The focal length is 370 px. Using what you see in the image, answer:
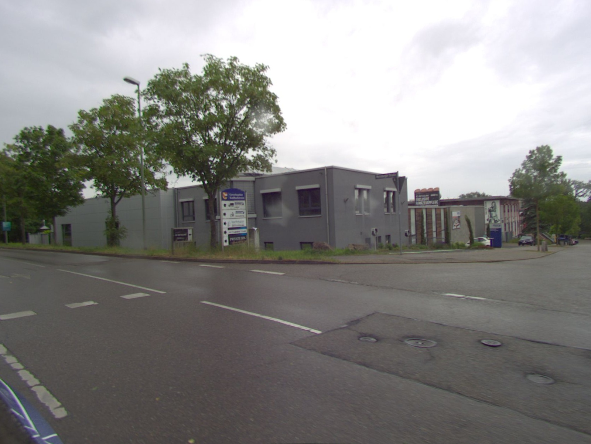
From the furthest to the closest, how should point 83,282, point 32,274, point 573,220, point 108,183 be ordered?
point 573,220 > point 108,183 > point 32,274 > point 83,282

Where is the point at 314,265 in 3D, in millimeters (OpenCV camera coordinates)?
(669, 1468, 12883)

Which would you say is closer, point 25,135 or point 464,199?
point 25,135

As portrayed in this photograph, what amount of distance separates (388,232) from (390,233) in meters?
0.44

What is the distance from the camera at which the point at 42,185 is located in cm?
2827

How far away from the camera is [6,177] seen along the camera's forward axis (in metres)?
33.3

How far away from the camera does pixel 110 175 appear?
2035 cm

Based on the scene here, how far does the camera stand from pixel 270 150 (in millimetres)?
17326

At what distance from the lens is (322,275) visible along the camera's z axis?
1006cm

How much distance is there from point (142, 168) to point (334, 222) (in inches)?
468

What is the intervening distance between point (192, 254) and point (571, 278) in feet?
44.0

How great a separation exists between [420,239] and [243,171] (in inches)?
948

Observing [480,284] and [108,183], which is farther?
[108,183]

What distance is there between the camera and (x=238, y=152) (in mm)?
16564

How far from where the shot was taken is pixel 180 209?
35.1 m

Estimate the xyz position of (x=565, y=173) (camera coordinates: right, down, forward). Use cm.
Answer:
(1981, -345, 2612)

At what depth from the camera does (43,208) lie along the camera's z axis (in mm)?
29239

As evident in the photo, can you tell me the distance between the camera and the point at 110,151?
22309 millimetres

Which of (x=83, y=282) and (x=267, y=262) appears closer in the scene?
(x=83, y=282)

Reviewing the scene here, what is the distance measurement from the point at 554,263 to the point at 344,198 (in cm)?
1405

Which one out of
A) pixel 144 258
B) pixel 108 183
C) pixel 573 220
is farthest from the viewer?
pixel 573 220

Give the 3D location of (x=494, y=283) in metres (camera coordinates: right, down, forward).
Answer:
(4.47, 1.35, 8.08)

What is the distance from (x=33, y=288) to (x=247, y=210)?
8.38 metres
